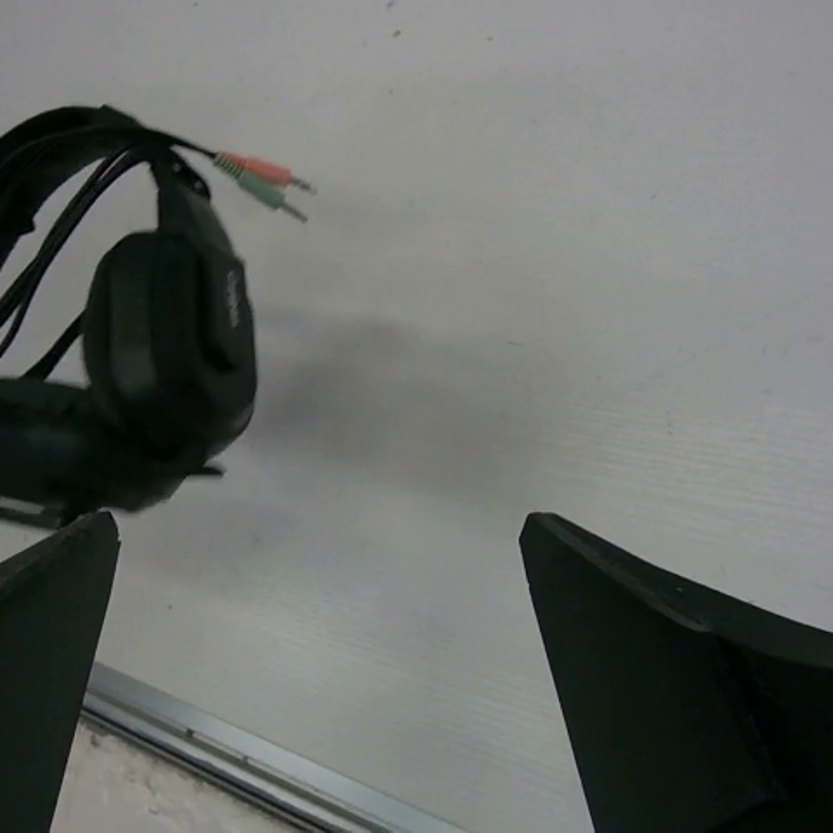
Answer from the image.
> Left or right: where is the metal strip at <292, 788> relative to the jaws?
left
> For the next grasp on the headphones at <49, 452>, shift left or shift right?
left
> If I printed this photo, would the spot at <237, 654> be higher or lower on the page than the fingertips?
lower
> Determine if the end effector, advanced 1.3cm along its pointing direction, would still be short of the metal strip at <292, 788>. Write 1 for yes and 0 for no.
1
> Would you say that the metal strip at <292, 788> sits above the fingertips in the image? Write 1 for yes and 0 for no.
0
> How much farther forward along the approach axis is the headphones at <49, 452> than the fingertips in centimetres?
around 7.2cm
